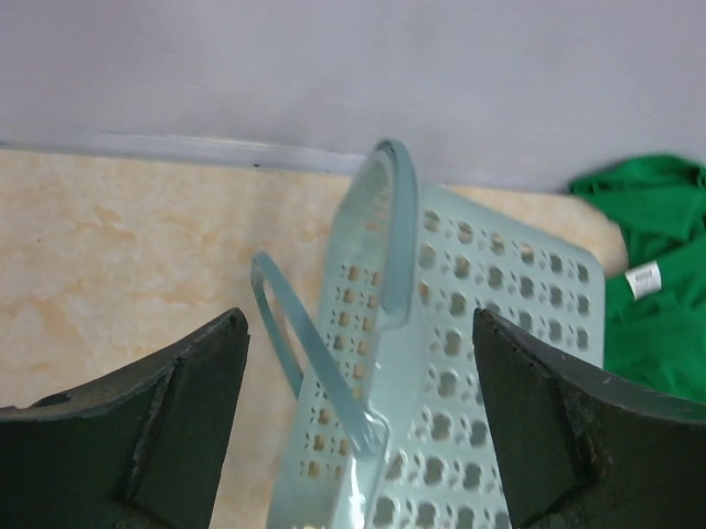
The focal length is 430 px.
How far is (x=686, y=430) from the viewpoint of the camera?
0.050 m

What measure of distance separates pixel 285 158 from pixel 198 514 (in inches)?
14.91

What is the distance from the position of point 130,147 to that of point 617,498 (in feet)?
1.547

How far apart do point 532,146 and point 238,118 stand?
27.7 cm

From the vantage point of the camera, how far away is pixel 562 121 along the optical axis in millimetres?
369

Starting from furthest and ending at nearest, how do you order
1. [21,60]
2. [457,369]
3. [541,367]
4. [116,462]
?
[21,60], [457,369], [541,367], [116,462]

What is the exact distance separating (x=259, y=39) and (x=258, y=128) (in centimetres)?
12.4

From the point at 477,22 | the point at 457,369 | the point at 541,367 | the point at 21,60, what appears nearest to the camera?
the point at 541,367

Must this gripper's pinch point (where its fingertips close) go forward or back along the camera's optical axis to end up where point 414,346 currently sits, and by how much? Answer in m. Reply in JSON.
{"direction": "forward", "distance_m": 0.073}

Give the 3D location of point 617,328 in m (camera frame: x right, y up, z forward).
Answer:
(0.251, -0.062, 0.415)

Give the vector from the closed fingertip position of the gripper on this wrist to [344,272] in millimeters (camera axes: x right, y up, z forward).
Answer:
(-14, 12, 266)

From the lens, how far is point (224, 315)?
13.5 centimetres

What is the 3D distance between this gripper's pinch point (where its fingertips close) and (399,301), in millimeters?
69

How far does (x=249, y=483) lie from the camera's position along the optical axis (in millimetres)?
369

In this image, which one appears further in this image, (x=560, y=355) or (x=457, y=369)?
(x=457, y=369)

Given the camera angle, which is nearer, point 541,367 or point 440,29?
point 541,367

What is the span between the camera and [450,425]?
0.740ft

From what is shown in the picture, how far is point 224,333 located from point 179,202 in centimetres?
33.2

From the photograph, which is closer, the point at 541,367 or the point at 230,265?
the point at 541,367

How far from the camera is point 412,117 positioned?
14.78 inches

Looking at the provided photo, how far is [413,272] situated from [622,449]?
159 millimetres

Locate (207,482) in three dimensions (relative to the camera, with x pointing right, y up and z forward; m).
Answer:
(-0.039, -0.056, 0.110)

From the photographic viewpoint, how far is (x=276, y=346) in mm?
397

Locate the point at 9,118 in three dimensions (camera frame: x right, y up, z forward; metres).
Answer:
(-0.328, 0.138, 0.400)

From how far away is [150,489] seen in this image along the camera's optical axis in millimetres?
81

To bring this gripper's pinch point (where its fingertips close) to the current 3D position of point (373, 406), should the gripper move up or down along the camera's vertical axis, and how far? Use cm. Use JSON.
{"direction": "down", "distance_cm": 4.9}

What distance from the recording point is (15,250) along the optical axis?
388 mm
